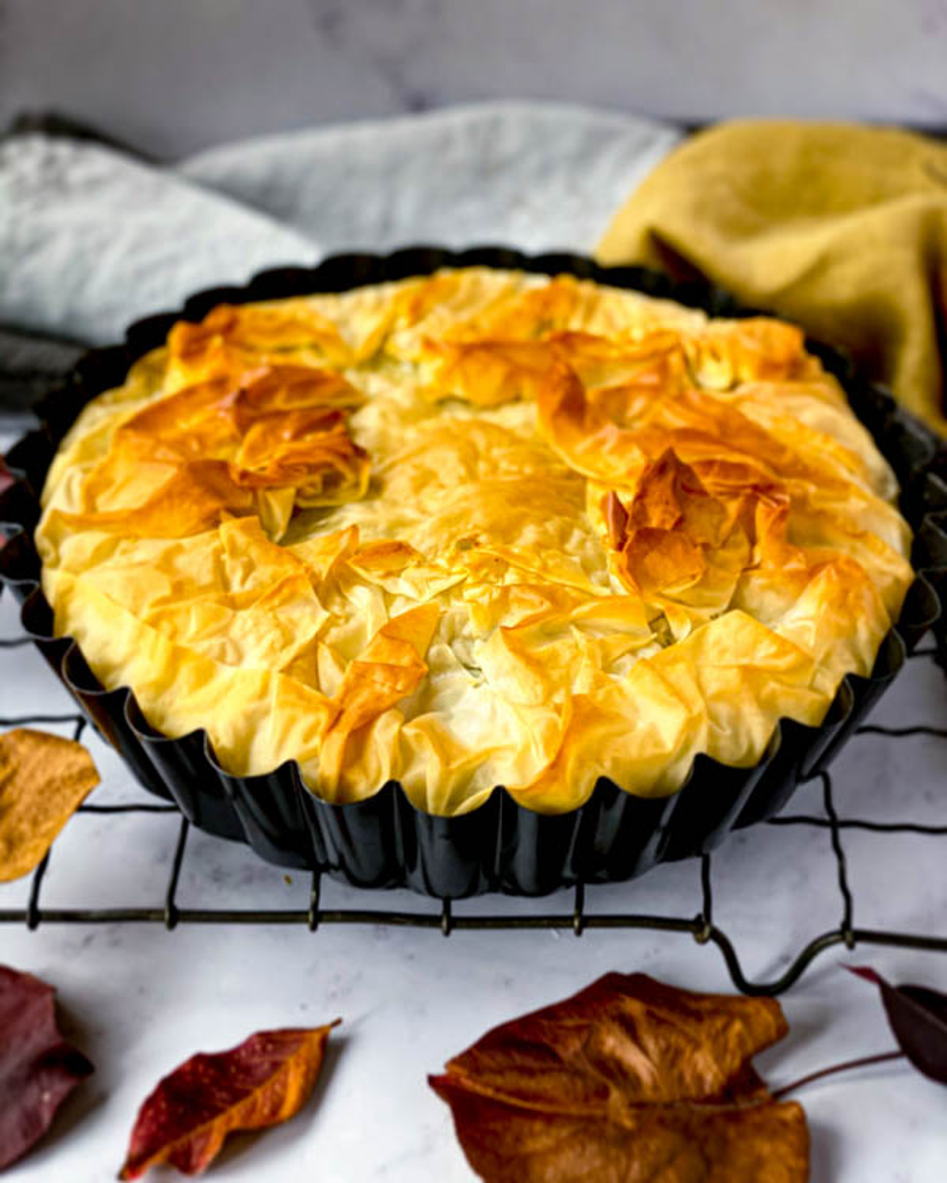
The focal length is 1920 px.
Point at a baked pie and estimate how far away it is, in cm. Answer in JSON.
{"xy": [472, 538], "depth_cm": 47.2}
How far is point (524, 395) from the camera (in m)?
0.54
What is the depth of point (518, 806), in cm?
41.6
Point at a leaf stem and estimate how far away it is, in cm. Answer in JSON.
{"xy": [835, 1070], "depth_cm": 43.2}
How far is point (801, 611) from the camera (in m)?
0.45
